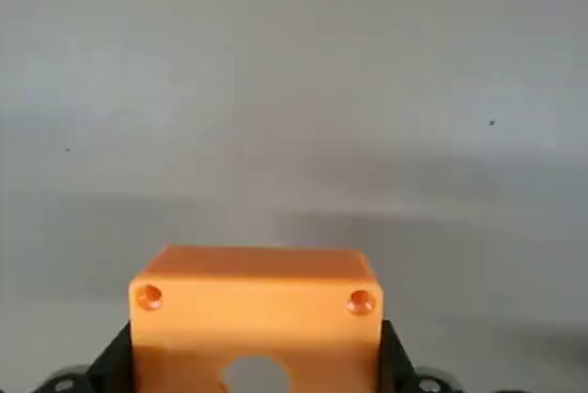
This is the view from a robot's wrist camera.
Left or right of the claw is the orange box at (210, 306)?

left

